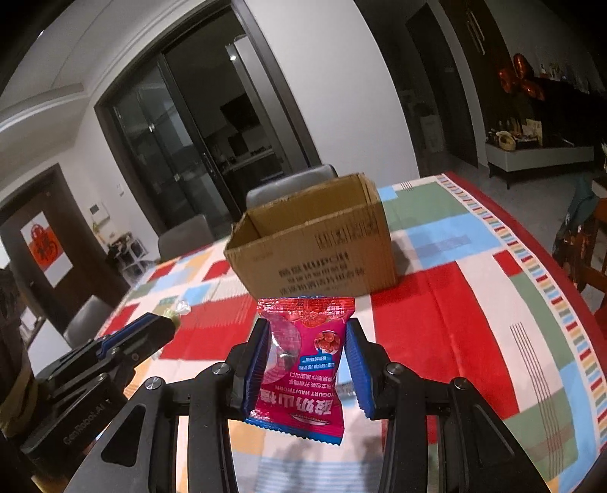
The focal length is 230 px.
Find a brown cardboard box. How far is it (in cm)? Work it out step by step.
Pixel: (323, 238)
Edges: (233, 269), (387, 225)
Span in pixels = sqrt((387 - 233)^2 + (269 - 225)^2) = 160 px
True span ≈ 22.7 cm
Distance from the camera = focal length * true span / span in pixels = 230 * 22.7 / 160 = 32.6 cm
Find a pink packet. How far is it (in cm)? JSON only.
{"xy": [298, 401], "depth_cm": 10.2}
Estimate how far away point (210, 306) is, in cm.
51.6
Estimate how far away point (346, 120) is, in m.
1.195
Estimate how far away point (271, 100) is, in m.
1.274
